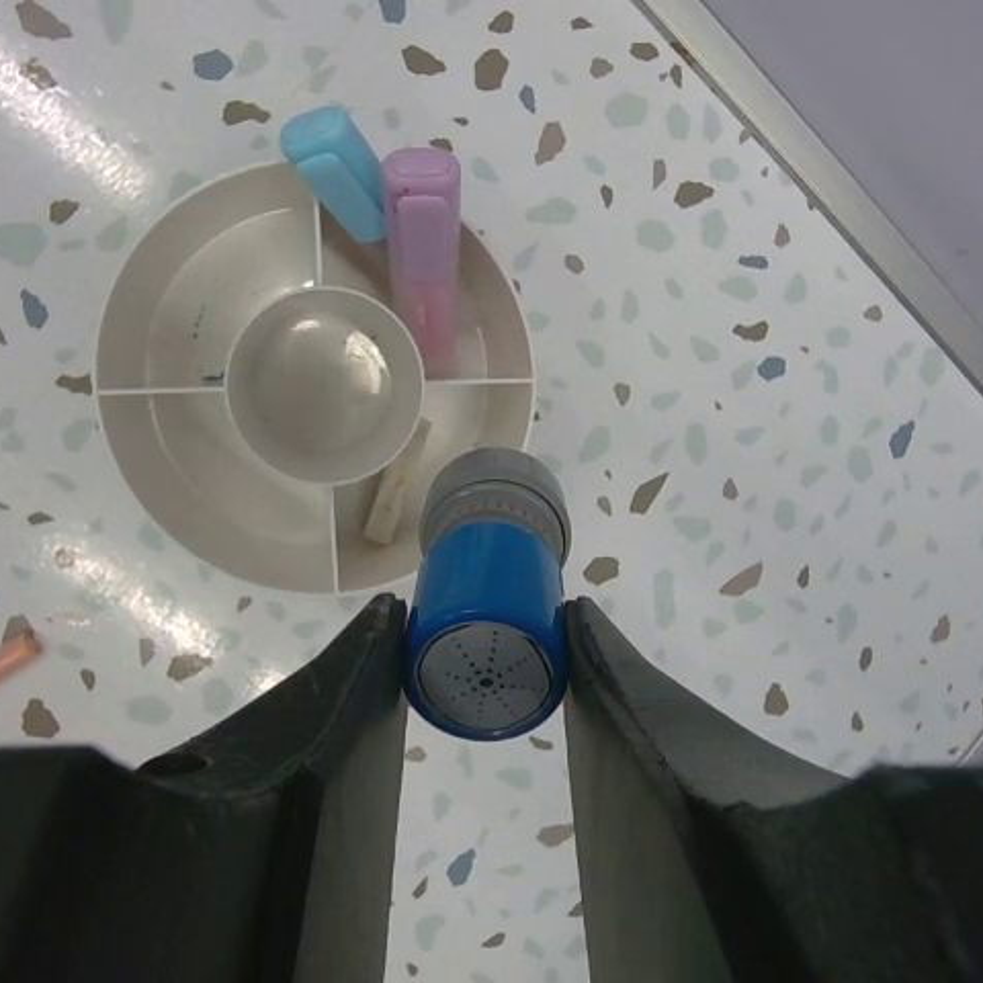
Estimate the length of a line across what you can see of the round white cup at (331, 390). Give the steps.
Real span ≈ 6.1 cm
Edges: (258, 317), (397, 456)
Apparent span = sqrt((397 - 258)^2 + (456 - 317)^2) = 197 px
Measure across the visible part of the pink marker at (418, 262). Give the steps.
Real span ≈ 2.1 cm
Edges: (392, 262), (457, 262)
Apparent span = 457 - 392 = 65 px
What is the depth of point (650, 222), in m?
0.387
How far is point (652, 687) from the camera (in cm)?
9.4
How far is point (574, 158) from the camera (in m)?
0.374
